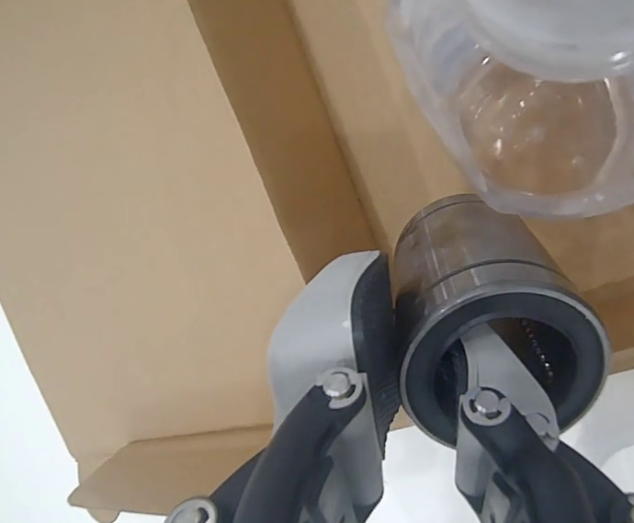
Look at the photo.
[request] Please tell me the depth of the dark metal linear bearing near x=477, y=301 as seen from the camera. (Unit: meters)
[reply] ~0.106 m.
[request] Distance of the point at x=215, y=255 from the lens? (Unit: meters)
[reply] ~0.201 m.
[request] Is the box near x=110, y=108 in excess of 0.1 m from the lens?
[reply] Yes.
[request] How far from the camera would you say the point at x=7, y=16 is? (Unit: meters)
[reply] ~0.265 m.
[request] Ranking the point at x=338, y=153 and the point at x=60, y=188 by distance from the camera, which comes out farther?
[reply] The point at x=60, y=188.
